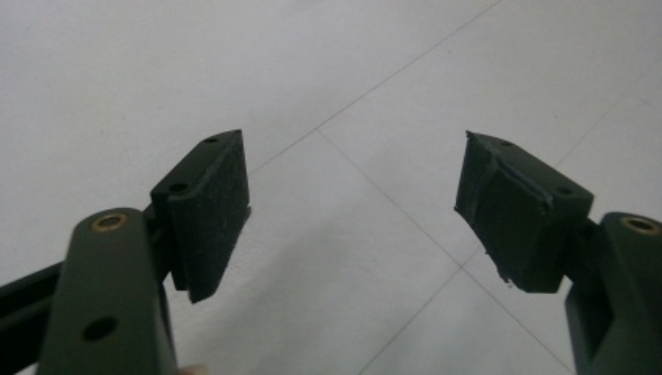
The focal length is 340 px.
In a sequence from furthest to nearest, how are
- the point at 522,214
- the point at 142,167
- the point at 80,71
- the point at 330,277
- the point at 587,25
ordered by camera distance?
the point at 587,25, the point at 80,71, the point at 142,167, the point at 330,277, the point at 522,214

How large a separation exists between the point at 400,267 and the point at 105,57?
0.647 ft

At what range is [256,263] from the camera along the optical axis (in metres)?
0.139

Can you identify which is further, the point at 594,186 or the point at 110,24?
the point at 110,24

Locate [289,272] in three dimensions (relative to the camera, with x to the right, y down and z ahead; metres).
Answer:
(-0.017, 0.034, 0.138)

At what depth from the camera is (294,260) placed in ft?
0.460

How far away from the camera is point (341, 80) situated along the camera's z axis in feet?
0.609

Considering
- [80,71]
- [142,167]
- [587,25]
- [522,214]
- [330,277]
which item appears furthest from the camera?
[587,25]

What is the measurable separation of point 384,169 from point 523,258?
0.286 feet

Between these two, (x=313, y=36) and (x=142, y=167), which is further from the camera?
(x=313, y=36)

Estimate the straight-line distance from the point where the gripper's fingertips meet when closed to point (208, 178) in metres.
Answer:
0.043

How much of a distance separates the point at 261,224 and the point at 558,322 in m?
0.125

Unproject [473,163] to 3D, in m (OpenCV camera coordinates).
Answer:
(0.042, -0.007, 0.099)

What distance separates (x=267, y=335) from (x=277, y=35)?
0.164 meters

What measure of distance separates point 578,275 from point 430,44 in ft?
0.541

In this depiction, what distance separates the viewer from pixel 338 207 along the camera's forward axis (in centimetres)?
15.1

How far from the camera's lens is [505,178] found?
0.279 ft

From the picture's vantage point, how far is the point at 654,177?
0.522ft

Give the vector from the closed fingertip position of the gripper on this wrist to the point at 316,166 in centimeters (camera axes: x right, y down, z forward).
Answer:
(-1.2, -0.5, 5.3)

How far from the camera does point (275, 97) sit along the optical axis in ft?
0.589

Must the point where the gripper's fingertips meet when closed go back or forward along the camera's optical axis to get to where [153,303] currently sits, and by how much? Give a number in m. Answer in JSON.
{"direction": "back", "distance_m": 0.050}

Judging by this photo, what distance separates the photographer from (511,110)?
0.582 ft

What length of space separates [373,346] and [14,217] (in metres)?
0.161

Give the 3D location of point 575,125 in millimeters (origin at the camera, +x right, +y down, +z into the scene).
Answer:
(126, -32, 173)

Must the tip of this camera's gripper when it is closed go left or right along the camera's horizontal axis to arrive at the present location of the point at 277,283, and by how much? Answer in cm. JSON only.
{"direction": "left", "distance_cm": 2.6}

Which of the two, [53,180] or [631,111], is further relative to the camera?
[631,111]

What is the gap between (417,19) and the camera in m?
0.209
